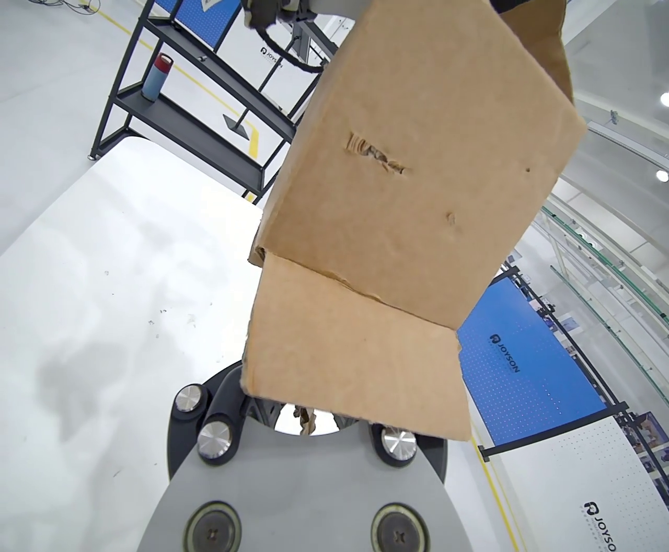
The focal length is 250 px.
Is the point at (72, 134) nearer than 2m to the camera or not?
Answer: yes
What's the z-distance of the point at (179, 41) from the camera?
Answer: 1.0m
Report the point-to-point distance between the point at (456, 468) and the point at (492, 481).
Answer: 0.6m
Compare the point at (200, 180) with the point at (535, 522): which one is closer to the camera?
Answer: the point at (200, 180)
How do the point at (227, 194) and the point at (492, 481) compare, which is closer to the camera?
Answer: the point at (227, 194)
Where along the depth axis is the point at (456, 468), counting from the camera?
Answer: 1.7m
